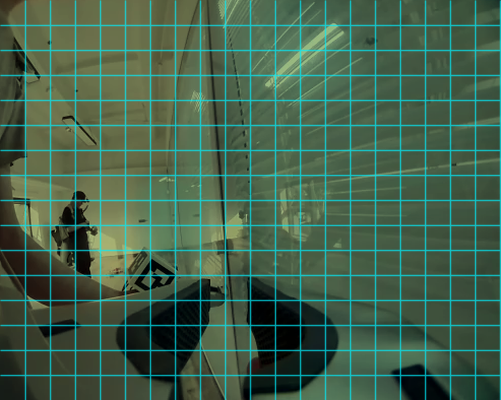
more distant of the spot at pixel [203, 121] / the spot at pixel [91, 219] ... spot at pixel [91, 219]
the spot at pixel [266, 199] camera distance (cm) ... 23
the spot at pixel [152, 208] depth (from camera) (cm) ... 366
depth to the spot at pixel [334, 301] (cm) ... 13
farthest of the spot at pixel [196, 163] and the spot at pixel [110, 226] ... spot at pixel [110, 226]
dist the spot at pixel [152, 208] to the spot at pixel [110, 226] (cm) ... 127
